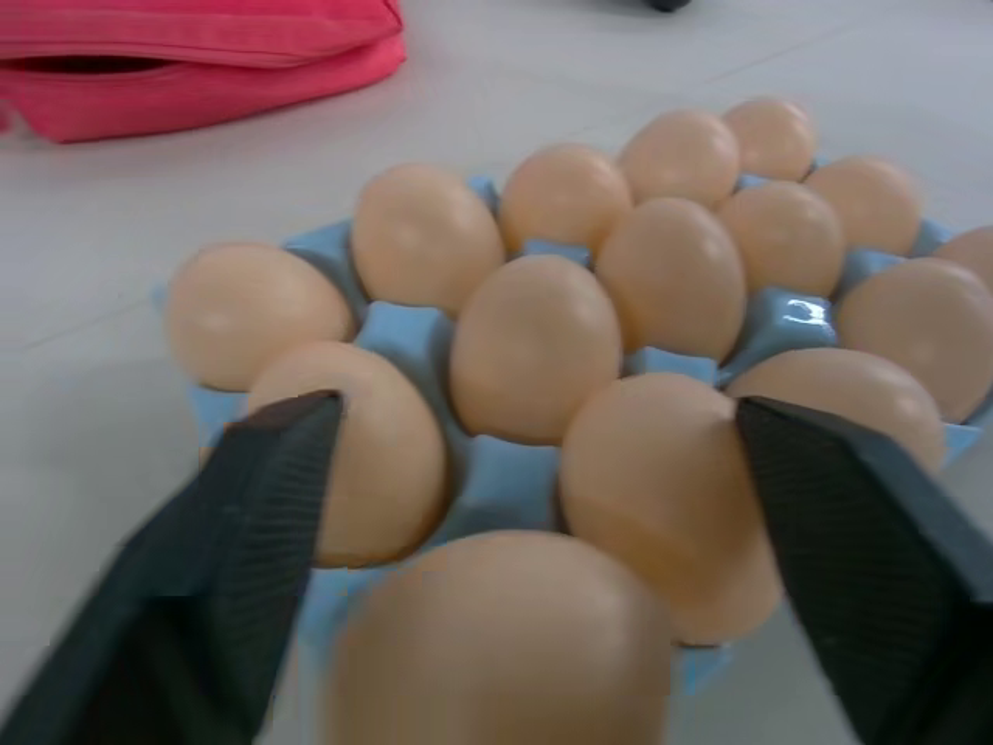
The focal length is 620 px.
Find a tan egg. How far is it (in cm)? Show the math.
Pixel: (653, 480)
Edges: (628, 379), (696, 644)
Size in pixels = √((696 - 628)² + (644 - 379)²) = 274 px
Physical size ≈ 4.6 cm
Depth = focal length · physical size / size in pixels = 620 · 4.6 / 274 = 10.4 cm
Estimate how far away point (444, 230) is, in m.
0.148
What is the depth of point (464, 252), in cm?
14.9
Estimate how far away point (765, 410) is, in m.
0.092
